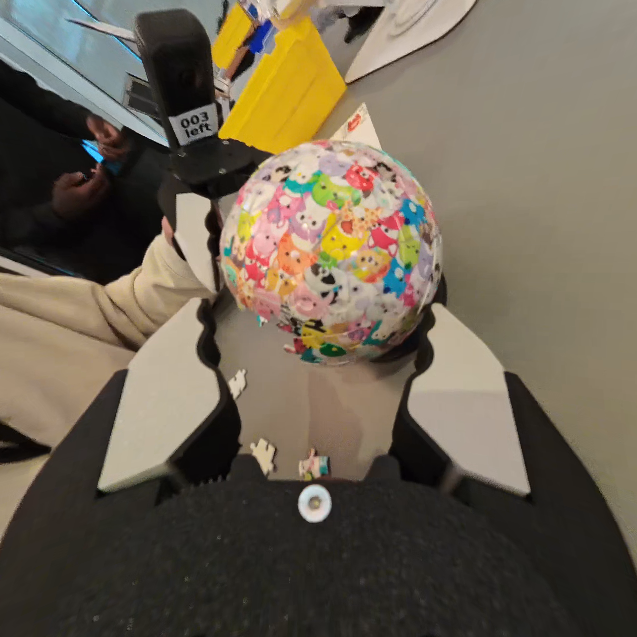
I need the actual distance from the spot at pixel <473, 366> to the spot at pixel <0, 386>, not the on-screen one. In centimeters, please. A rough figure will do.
45cm
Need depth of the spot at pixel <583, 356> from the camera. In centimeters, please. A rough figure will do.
12cm
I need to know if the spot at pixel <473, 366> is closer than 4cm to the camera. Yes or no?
No
